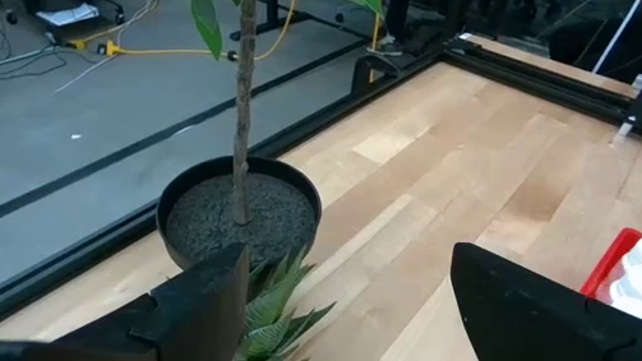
[request] depth check: point <155, 13> beyond point <190, 138>?
(A) No
(B) Yes
[reply] B
[request] Point <531, 299> is how far from the camera?
(A) 0.2 ft
(B) 0.4 ft
[reply] A
[request] How far is point <481, 313> from me, looking through this camera?
(A) 0.3 ft
(B) 0.2 ft
(C) 0.4 ft
[reply] A
[request] Is it point <146, 84> or point <96, 206> that's closer to the camera?
(A) point <146, 84>
(B) point <96, 206>
[reply] B
[request] Give the depth of point <407, 313> relative to the camera.
(A) 0.6 ft
(B) 1.2 ft
[reply] B
[request] what is distance between point <146, 84> and point <96, 206>
(A) 2.3 ft
(B) 3.9 ft
[reply] B
[request] Compute the norm of the vector from point <190, 138> to point <531, 299>.
(A) 7.5 ft
(B) 13.0 ft
[reply] A
